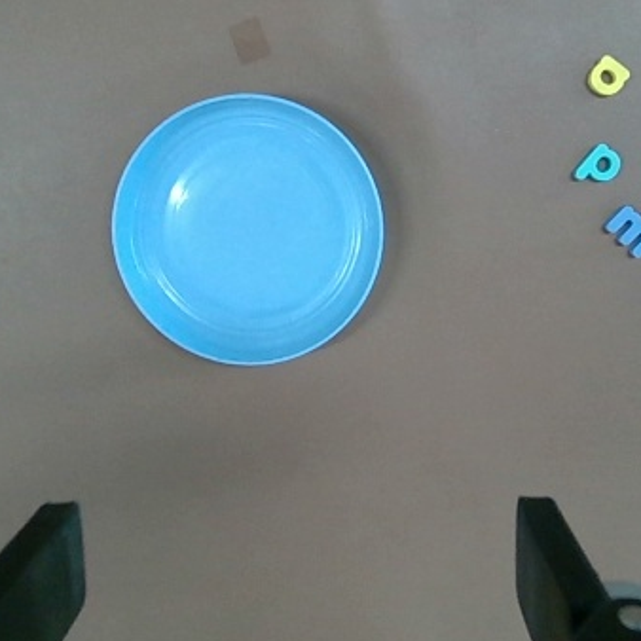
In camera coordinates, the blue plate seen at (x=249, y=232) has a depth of 55 centimetres.
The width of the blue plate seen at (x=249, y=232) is 20 centimetres.
